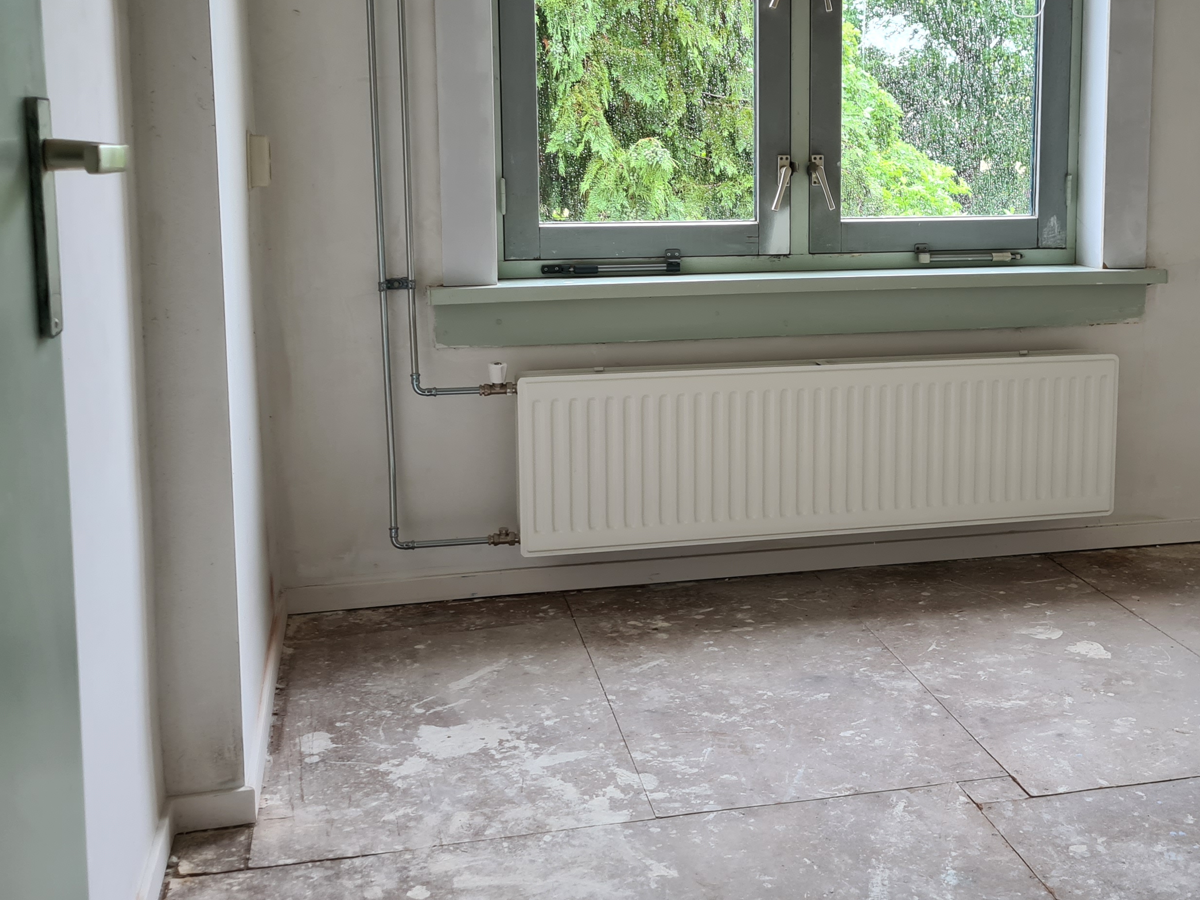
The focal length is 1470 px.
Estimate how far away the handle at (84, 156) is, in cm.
105.7
